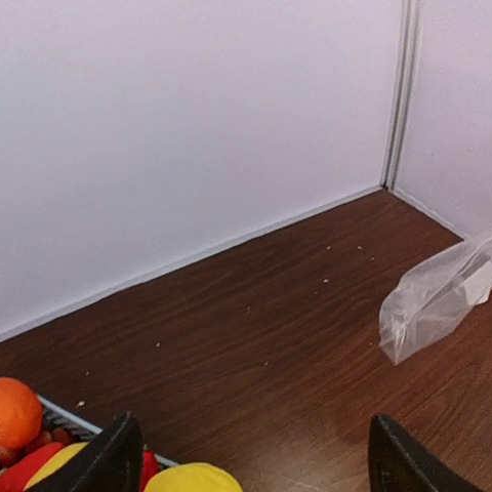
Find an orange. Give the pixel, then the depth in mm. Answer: (7, 411), 247 millimeters
